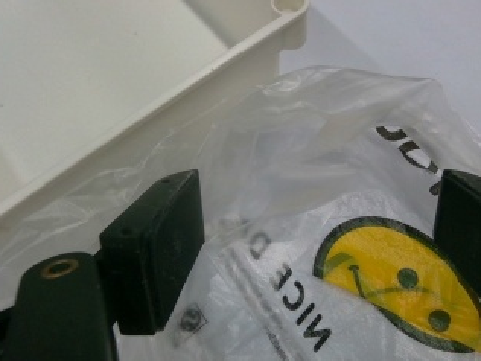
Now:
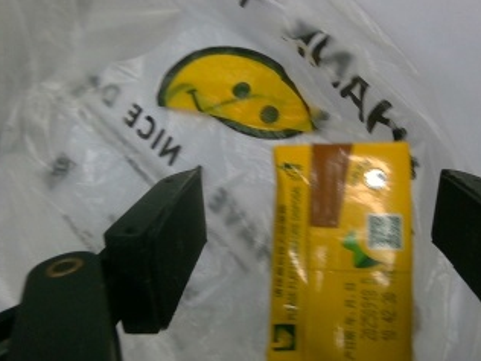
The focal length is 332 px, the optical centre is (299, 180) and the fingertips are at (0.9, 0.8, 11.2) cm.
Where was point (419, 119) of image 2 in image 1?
out of view
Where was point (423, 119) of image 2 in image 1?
out of view
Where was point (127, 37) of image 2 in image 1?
[295, 190]
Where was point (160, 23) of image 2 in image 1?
[332, 182]
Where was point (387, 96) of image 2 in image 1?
out of view
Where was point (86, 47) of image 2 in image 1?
[251, 195]
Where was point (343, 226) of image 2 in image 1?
out of view
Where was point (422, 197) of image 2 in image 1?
out of view
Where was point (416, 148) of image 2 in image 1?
out of view
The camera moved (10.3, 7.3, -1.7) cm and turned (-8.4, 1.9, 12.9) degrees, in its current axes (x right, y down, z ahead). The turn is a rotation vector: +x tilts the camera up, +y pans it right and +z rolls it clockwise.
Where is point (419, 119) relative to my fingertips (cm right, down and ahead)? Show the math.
Same point in image 1: out of view, so can't triangulate
Depth by eye ≈ 17.0 cm
Right of the camera = (x − centre x) × depth / focal length = (419 − 299) × 17.0 / 332 = 6.1 cm
Down from the camera = (y − centre y) × depth / focal length = (119 − 180) × 17.0 / 332 = -3.1 cm
From the fingertips = (right, down, depth) − fingertips = (6.1, -3.1, 17.0) − (0.9, 0.8, 11.2) = (5.2, -3.9, 5.8) cm
If I closed now, would that point be between the fingertips? no
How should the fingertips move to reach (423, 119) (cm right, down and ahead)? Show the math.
Same point in image 1: out of view, so can't triangulate
Depth by eye ≈ 17.0 cm
Right of the camera = (x − centre x) × depth / focal length = (423 − 299) × 17.0 / 332 = 6.3 cm
Down from the camera = (y − centre y) × depth / focal length = (119 − 180) × 17.0 / 332 = -3.1 cm
From the fingertips = (right, down, depth) − fingertips = (6.3, -3.1, 17.0) − (0.9, 0.8, 11.2) = (5.4, -3.9, 5.8) cm
If I closed now, would that point be between the fingertips? no
